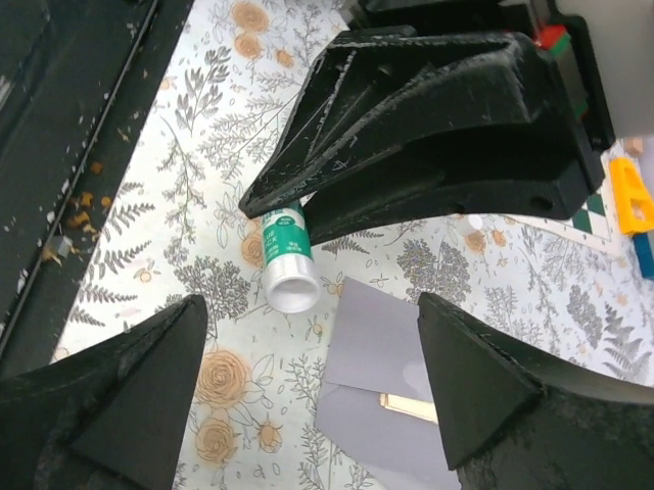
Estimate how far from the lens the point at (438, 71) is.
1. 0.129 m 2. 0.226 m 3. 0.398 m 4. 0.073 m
1. 0.129 m
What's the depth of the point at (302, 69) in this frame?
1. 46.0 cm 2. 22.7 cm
1. 46.0 cm
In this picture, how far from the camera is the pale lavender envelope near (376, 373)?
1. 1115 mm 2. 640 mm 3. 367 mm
3. 367 mm
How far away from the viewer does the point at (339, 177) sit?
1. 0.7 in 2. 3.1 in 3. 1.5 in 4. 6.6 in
4. 6.6 in
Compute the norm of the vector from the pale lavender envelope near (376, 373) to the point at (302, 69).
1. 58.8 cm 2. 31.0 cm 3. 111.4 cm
2. 31.0 cm
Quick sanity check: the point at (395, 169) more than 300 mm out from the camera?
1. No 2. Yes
1. No
